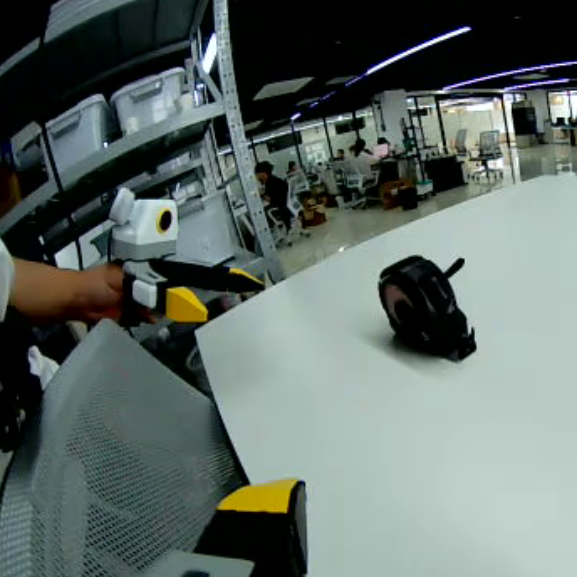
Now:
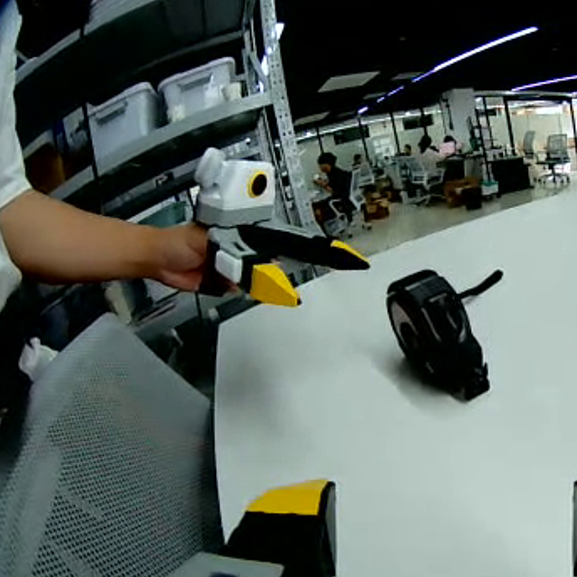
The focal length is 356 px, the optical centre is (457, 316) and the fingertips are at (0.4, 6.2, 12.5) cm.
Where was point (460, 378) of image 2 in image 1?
[453, 342]
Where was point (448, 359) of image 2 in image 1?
[440, 329]
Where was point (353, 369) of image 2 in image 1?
[348, 347]
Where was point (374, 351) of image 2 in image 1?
[366, 331]
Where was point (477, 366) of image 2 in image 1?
[464, 332]
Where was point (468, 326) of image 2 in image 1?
[454, 299]
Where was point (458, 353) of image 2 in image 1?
[448, 322]
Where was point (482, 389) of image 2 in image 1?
[471, 349]
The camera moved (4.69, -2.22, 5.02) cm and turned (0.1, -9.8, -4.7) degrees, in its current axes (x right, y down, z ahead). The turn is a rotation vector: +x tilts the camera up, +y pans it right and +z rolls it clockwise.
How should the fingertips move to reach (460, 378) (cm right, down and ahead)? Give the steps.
Same point in image 1: (453, 342)
Lens distortion: small
Without the rotation = (453, 342) rotated by (-0.1, 9.8, 4.7) degrees = (512, 345)
Disparity in x = 512 - 460 = 52 px
Pixels from centre = 512 - 457 = 55 px
Depth = (focal length * move right - pixels from centre * move ahead) / disparity = (356 * 4.69 - 55 * 5.02) / 52 = (1669.64 - 276.1) / 52 = 1393.54 / 52 = 26.8 cm
Right of the camera = (x - centre x) * depth / focal length = (460 - 457) * 26.8 / 356 = 0.2 cm
Down from the camera = (y - centre y) * depth / focal length = (378 - 316) * 26.8 / 356 = 4.7 cm
Offset = (right, down, depth) - fingertips = (0.2, 4.7, 26.8) - (0.4, 6.2, 12.5) = (-0.2, -1.5, 14.3) cm
Between the fingers? no
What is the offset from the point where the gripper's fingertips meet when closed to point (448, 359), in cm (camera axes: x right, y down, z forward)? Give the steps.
Same point in image 1: (440, 329)
Lens distortion: small
Without the rotation = (440, 329) rotated by (-0.1, 9.8, 4.7) degrees = (500, 331)
Disparity in x = 500 - 448 = 52 px
Pixels from centre = 500 - 457 = 43 px
Depth = (focal length * move right - pixels from centre * move ahead) / disparity = (356 * 4.69 - 43 * 5.02) / 52 = (1669.64 - 215.86) / 52 = 1453.78 / 52 = 28.0 cm
Right of the camera = (x - centre x) * depth / focal length = (448 - 457) * 28.0 / 356 = -0.7 cm
Down from the camera = (y - centre y) * depth / focal length = (359 - 316) * 28.0 / 356 = 3.4 cm
Offset = (right, down, depth) - fingertips = (-0.7, 3.4, 28.0) - (0.4, 6.2, 12.5) = (-1.1, -2.8, 15.5) cm
Between the fingers? no
